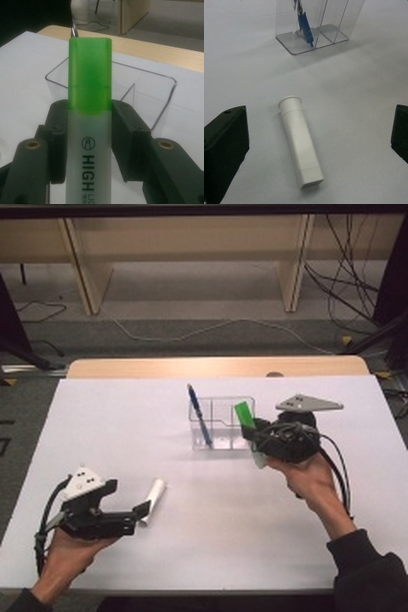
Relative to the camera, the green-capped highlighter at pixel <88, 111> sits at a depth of 80 mm.
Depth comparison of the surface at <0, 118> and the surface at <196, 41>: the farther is the surface at <196, 41>.
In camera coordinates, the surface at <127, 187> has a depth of 220 mm.
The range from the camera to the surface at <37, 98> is 330 mm.
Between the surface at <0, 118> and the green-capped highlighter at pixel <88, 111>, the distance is 281 mm.
